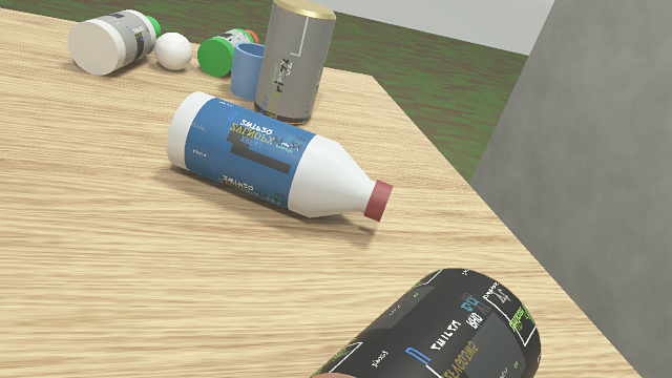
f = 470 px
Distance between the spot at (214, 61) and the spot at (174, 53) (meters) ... 0.05m
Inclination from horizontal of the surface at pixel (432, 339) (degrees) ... 7°
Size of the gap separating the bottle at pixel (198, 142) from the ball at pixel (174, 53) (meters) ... 0.18m
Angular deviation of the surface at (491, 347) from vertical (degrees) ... 66°
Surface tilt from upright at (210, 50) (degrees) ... 0°
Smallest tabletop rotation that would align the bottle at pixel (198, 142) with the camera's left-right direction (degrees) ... 16°
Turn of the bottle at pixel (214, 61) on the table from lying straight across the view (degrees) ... 79°
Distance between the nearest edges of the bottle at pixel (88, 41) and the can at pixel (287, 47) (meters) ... 0.14m
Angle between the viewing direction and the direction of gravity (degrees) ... 61°
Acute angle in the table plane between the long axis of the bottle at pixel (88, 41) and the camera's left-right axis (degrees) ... 83°
